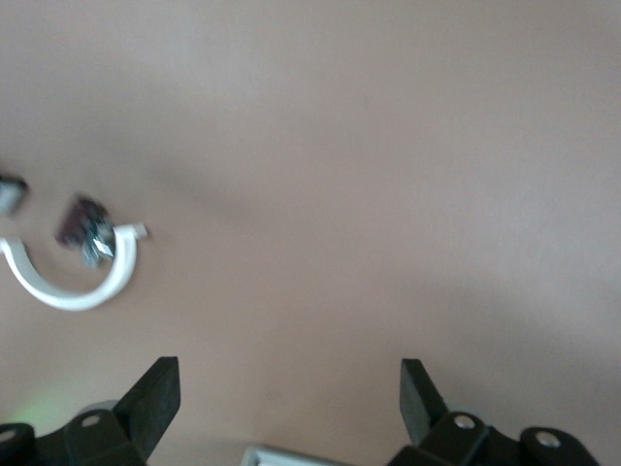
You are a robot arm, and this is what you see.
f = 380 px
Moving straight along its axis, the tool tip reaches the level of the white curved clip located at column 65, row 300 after 0.308 m.
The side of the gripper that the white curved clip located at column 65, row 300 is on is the left.
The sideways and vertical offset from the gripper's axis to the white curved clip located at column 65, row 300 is 0.307 m left and 0.046 m down.
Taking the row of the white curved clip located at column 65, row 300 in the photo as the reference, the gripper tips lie below it.
